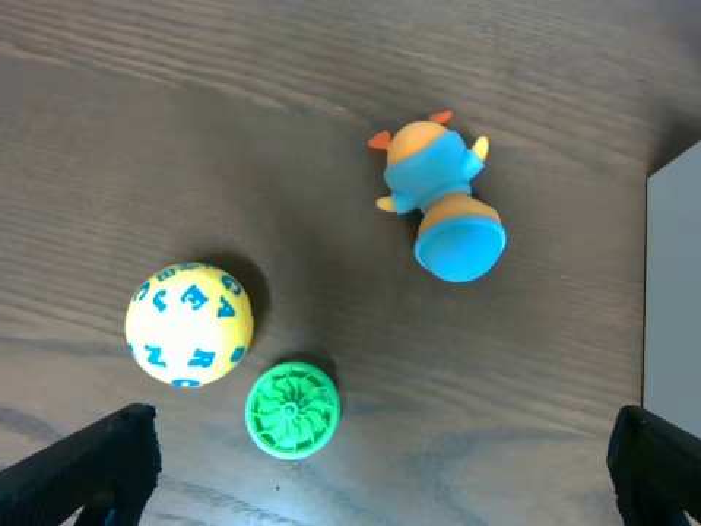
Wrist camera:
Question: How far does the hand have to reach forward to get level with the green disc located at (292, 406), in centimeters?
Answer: approximately 12.6 centimeters

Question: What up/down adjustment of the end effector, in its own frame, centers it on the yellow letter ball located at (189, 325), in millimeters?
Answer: 57 millimeters down

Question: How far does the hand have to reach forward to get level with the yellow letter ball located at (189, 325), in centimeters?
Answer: approximately 12.4 centimeters

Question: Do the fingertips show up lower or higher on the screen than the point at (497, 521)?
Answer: higher

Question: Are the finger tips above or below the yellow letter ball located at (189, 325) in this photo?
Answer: below

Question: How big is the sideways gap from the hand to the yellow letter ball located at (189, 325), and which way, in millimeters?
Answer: 92 millimeters to the left

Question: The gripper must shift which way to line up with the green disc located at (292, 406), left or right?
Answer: left

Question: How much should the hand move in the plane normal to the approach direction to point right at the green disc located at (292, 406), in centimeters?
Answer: 4.6 centimeters to the left and 11.1 centimeters down

